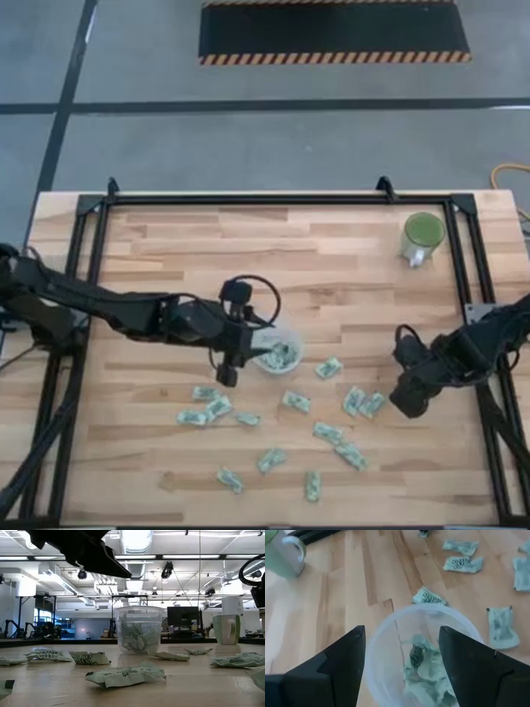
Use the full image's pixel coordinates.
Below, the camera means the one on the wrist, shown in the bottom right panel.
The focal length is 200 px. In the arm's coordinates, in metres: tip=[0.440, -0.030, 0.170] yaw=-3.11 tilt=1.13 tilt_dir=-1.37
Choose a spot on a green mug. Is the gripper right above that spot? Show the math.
Green mug: at (274, 543)
Going straight down, the gripper lands at: (432, 690)
Offset right in the picture: about -0.261 m
Offset up in the picture: about 0.293 m
Picture right, in the arm's axes = (cos(yaw), sin(yaw)) = (cos(-3.11), sin(-3.11)) = (-1.000, -0.032)
Picture up, in the arm's axes = (-sin(yaw), cos(yaw)) = (0.032, -1.000)
Move = offset right * picture right + offset up * picture up = -0.261 * (-1.000, -0.032) + 0.293 * (0.032, -1.000) = (0.270, -0.285) m
Goal = tip + move = (0.440, -0.030) + (0.270, -0.285) = (0.710, -0.315) m
Distance to move = sqrt(0.270^2 + (-0.285)^2) = 0.393 m
Lined up (within 0.02 m)? 0.393 >= 0.02, so no
